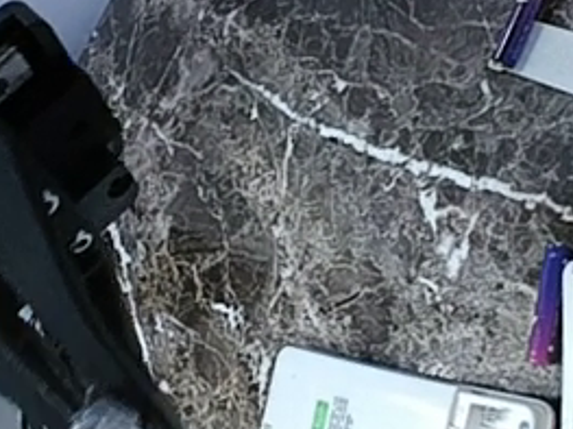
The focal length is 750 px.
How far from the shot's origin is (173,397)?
42.5 centimetres

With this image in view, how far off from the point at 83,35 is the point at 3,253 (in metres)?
0.613

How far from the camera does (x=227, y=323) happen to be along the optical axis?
404 millimetres

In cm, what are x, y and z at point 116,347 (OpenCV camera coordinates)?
(-3.4, 2.7, 14.8)

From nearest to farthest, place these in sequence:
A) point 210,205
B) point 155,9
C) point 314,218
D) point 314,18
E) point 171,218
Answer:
point 314,218 → point 314,18 → point 210,205 → point 171,218 → point 155,9

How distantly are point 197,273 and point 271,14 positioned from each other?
16.4 cm

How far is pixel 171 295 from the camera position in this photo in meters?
0.453

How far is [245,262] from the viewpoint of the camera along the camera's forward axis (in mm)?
404

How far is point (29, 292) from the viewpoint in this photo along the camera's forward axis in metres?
0.143

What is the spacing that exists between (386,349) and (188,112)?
0.802ft

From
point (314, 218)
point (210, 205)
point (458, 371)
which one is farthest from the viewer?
point (210, 205)

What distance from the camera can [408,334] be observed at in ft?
1.008

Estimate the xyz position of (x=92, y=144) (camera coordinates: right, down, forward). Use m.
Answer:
(-0.052, -0.018, 0.196)

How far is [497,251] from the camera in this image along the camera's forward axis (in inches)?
11.16

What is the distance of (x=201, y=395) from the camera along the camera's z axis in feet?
1.328

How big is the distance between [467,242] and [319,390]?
0.088 metres

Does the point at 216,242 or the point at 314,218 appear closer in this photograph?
the point at 314,218

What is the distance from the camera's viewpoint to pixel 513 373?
264 millimetres

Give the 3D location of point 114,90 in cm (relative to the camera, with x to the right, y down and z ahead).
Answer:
(-14.2, -10.0, 59.8)

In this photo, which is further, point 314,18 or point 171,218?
point 171,218

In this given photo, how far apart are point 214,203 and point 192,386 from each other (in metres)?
0.108

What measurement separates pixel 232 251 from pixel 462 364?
0.558 ft

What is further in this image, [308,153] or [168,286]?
[168,286]
